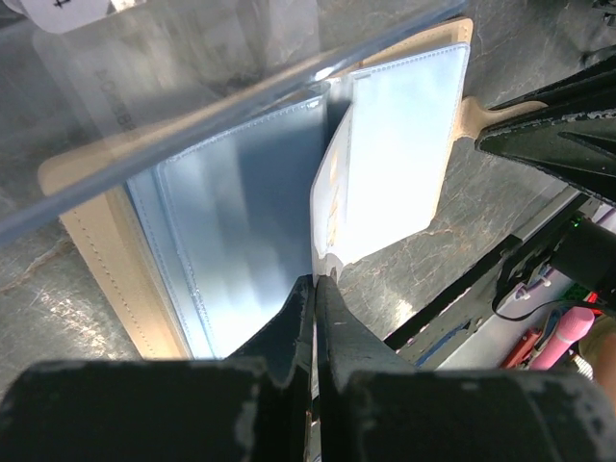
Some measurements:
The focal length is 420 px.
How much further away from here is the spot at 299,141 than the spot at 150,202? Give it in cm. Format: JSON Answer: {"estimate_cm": 2.2}
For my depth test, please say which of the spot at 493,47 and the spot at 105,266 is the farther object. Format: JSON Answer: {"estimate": "spot at 493,47"}
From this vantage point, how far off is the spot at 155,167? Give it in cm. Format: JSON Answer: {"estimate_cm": 11.3}
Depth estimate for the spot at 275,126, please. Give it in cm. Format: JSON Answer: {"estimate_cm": 12.9}
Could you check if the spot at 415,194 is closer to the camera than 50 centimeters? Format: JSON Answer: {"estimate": true}
